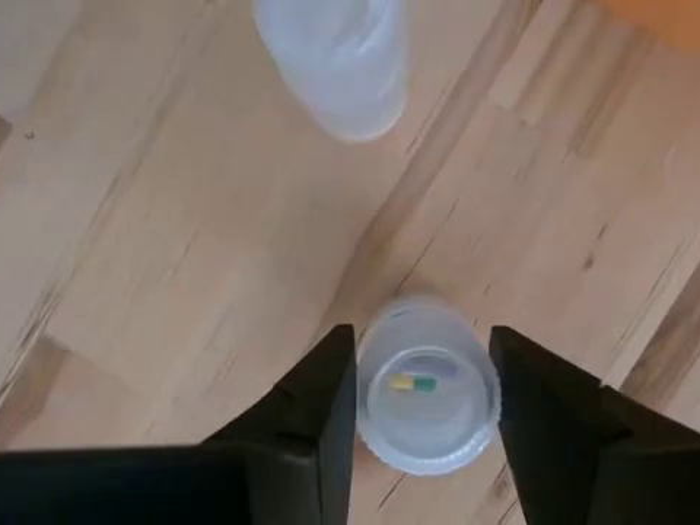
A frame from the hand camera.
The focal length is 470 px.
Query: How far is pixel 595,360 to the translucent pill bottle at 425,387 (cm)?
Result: They're about 8.5 cm apart.
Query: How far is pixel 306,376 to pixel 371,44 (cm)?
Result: They're about 6.7 cm apart.
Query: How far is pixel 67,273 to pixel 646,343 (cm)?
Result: They're about 19.6 cm apart.
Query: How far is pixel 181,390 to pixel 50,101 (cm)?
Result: They're about 10.7 cm apart.
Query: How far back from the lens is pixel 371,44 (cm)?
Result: Roughly 9.7 cm.
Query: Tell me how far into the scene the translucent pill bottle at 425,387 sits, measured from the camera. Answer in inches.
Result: Close to 3.8 in.
